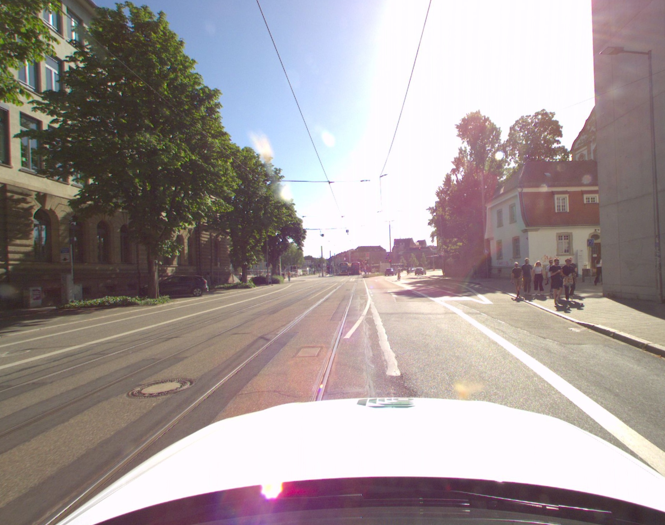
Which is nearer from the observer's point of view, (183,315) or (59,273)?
(183,315)

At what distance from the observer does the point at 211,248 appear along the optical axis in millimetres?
43054

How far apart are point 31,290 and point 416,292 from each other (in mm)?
20226

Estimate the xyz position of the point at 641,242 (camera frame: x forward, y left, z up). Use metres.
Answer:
(11.30, -11.40, 0.74)

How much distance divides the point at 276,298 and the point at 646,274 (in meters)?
17.3

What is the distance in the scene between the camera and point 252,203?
33695 millimetres

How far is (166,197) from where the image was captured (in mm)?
23285

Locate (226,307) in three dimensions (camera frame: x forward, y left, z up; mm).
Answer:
(17135, 4789, -2075)

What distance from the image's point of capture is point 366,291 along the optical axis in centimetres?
2249

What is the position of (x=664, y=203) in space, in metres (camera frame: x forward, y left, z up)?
(10.28, -11.23, 1.99)

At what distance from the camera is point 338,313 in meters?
12.2

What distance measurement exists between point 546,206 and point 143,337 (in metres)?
29.9

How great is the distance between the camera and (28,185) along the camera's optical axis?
21158 millimetres

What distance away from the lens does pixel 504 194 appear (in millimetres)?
30690

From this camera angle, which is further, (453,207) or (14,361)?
(453,207)

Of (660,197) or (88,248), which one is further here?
(88,248)

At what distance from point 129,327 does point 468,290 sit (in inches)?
702

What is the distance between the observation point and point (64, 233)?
23252 millimetres

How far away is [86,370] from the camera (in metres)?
6.49

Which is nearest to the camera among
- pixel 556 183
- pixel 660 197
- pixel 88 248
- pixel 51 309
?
pixel 660 197

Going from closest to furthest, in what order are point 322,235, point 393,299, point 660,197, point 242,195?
point 660,197 → point 393,299 → point 242,195 → point 322,235

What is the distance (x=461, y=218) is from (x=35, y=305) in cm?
4849

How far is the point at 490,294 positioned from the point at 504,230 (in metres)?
17.4
